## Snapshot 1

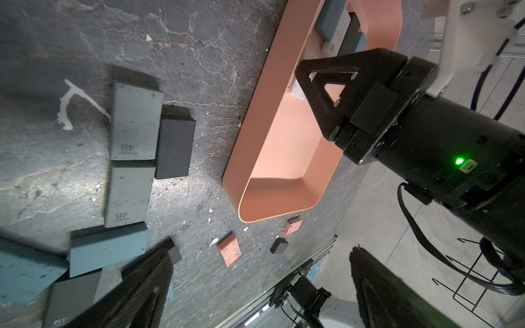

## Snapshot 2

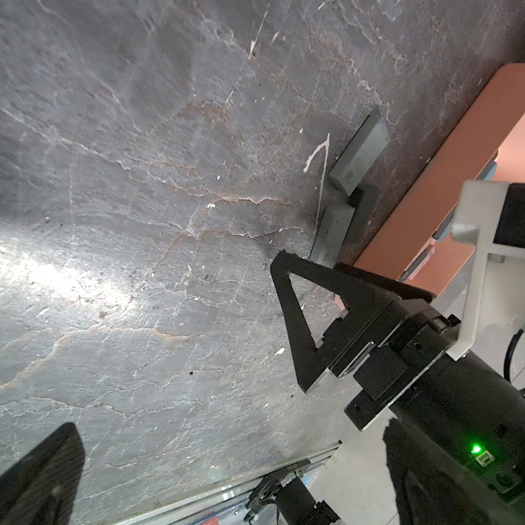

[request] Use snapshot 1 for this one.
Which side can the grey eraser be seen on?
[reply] left
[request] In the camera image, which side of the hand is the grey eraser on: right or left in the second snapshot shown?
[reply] right
